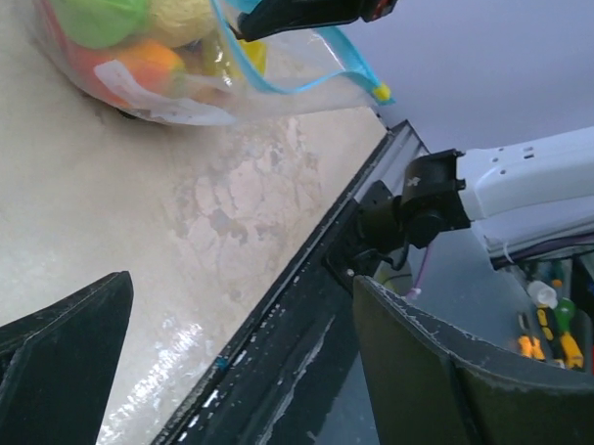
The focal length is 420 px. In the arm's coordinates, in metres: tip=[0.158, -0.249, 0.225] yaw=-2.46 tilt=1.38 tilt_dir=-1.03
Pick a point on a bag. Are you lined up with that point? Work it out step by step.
Bag: pixel (133, 33)
Spot straight below the gripper: (73, 361)
Gap right in the picture ~ -0.034 m, ignoring height (the point only appears right of the landing spot because of the viewpoint)
Gap up in the picture ~ 0.200 m
Picture right, in the arm's axes = (cos(yaw), sin(yaw)) = (cos(-2.46), sin(-2.46)) = (-0.777, -0.630)
Picture up, in the arm's axes = (-sin(yaw), cos(yaw)) = (0.630, -0.777)
Move = gap right * picture right + gap up * picture up = -0.034 * (-0.777, -0.630) + 0.200 * (0.630, -0.777) = (0.152, -0.134) m
Goal = tip + move = (0.158, -0.249) + (0.152, -0.134) = (0.310, -0.383) m
Length of the move = sqrt(0.152**2 + (-0.134)**2) = 0.203 m
Lined up (within 0.02 m)? 0.203 >= 0.02, so no
